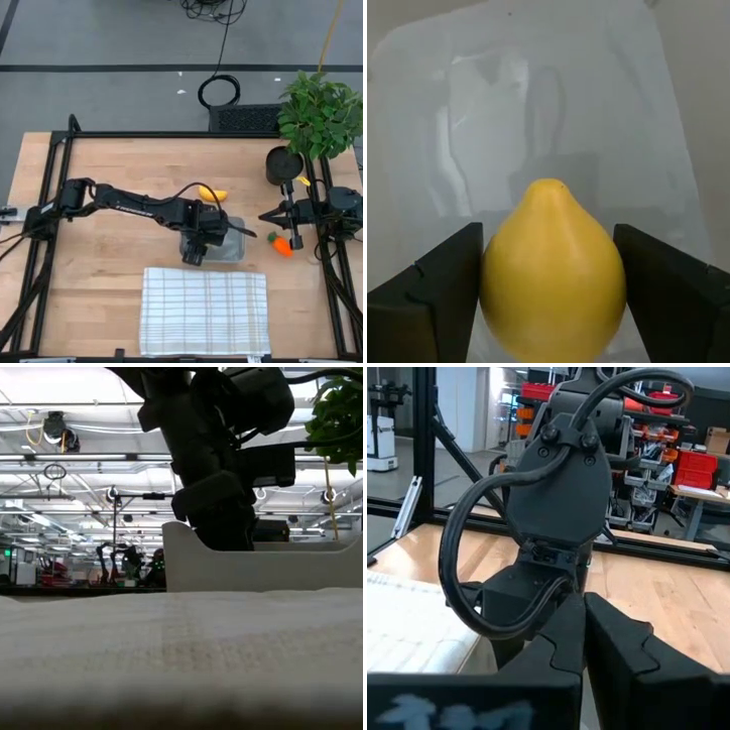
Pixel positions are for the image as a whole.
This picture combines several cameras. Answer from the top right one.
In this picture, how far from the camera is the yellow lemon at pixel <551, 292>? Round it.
0.08 metres
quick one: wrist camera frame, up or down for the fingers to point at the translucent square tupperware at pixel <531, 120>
up
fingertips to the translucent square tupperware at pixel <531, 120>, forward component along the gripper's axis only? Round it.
0.02 metres
